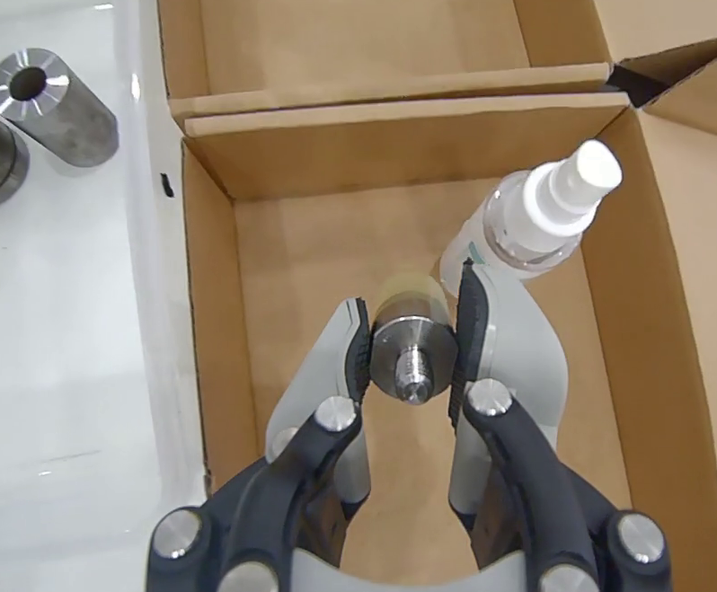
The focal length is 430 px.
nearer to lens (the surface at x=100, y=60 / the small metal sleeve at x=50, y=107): The small metal sleeve at x=50, y=107.
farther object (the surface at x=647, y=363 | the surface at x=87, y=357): The surface at x=87, y=357.
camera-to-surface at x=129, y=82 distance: 17 cm.
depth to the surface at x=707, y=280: 19 cm.
